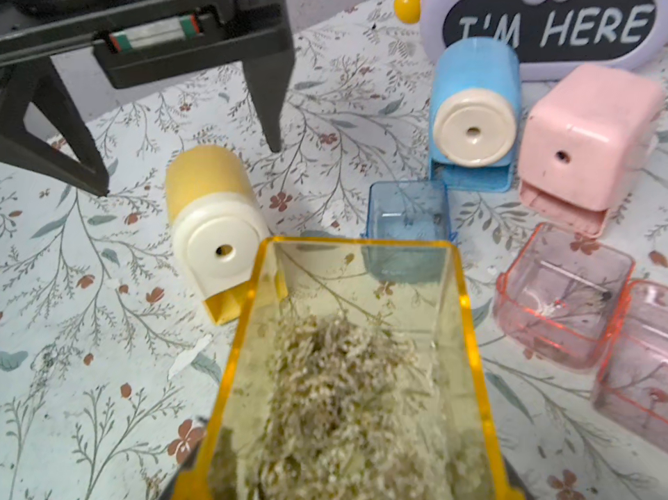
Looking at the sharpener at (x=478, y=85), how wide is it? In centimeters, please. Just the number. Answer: 5.0
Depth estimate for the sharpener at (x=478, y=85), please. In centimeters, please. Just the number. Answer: 27.2
